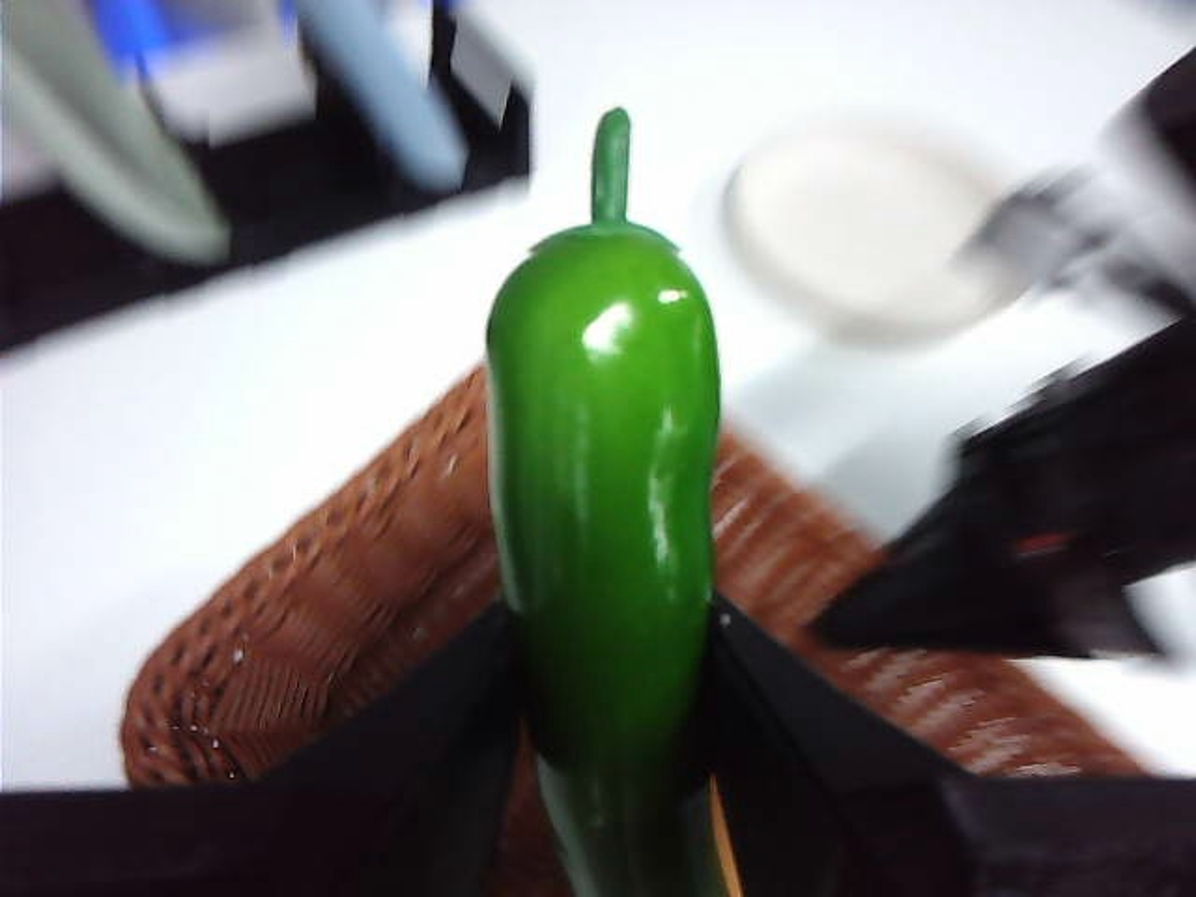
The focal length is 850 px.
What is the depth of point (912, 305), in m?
0.565
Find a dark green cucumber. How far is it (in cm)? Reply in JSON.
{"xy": [602, 486], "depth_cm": 9.4}
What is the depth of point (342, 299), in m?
0.525
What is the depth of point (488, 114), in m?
0.574
